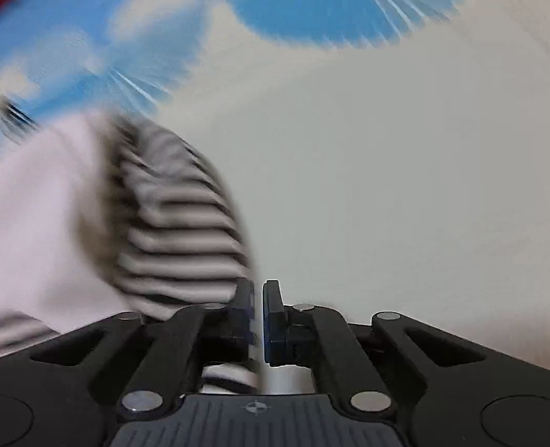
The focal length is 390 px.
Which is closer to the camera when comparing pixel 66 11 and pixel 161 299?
pixel 161 299

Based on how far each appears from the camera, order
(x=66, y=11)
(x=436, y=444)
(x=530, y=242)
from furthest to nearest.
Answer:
(x=66, y=11) > (x=530, y=242) > (x=436, y=444)

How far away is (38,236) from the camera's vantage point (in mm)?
195

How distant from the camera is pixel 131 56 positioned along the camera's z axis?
0.357m

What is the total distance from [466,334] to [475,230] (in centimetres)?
6.0

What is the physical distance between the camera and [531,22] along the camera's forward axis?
0.244 metres

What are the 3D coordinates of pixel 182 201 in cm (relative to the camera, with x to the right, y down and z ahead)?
(-5.3, -1.3, 21.9)

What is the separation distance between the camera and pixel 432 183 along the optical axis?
0.221 m

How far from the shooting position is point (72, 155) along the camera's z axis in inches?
8.29

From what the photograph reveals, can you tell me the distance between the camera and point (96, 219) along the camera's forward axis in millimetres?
194

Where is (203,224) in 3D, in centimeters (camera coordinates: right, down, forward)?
(-4.0, 0.1, 21.8)

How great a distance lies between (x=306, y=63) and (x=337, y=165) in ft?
0.325

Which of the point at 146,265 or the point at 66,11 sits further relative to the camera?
the point at 66,11

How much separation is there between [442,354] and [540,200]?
0.578 feet

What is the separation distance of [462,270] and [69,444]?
20.2 cm

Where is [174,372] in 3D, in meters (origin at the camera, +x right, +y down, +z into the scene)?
(-0.018, 0.028, 0.066)

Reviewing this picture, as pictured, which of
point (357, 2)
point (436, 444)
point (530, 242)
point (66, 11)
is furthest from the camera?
point (66, 11)

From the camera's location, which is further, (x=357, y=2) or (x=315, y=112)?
(x=357, y=2)

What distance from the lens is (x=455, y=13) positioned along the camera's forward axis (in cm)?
26.7

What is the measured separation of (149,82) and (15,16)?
527 millimetres

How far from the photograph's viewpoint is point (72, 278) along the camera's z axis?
0.600 ft

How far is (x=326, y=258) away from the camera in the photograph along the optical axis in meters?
0.221

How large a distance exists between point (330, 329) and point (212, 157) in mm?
199
